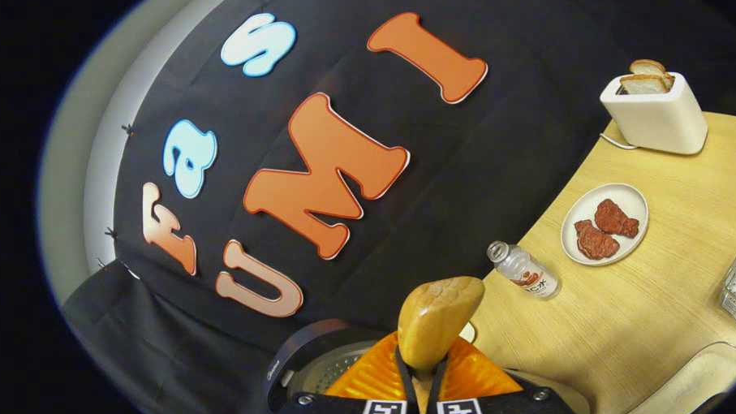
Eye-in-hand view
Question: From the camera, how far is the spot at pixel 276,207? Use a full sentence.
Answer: The camera is separated from the spot at pixel 276,207 by 0.629 metres.

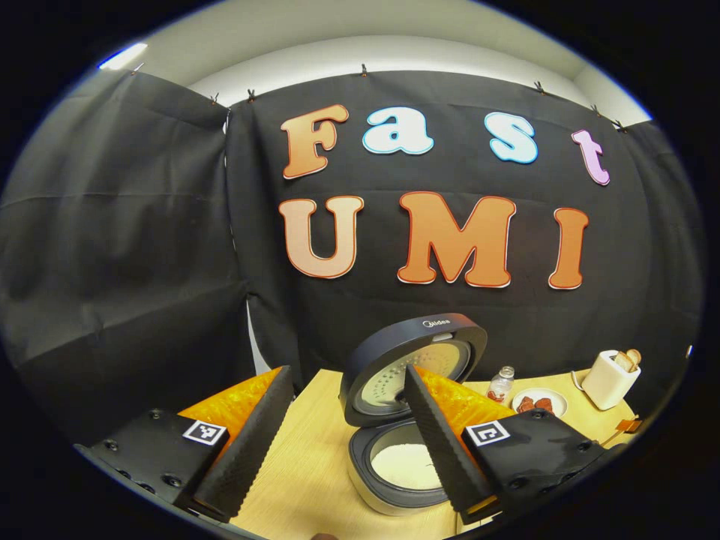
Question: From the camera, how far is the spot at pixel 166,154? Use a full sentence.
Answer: The camera is separated from the spot at pixel 166,154 by 0.524 metres.

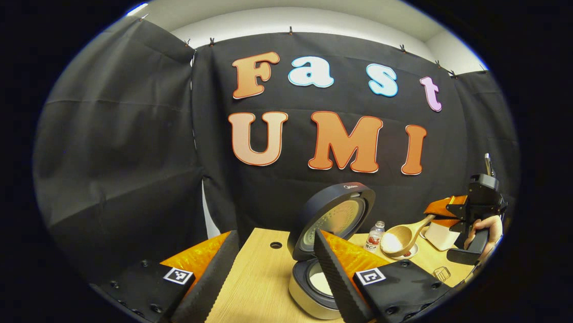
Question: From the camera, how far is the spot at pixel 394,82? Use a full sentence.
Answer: The camera is separated from the spot at pixel 394,82 by 0.651 metres.

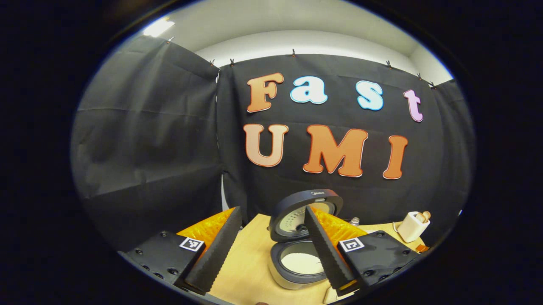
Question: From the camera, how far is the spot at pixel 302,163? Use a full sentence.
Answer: The camera is separated from the spot at pixel 302,163 by 0.781 metres.

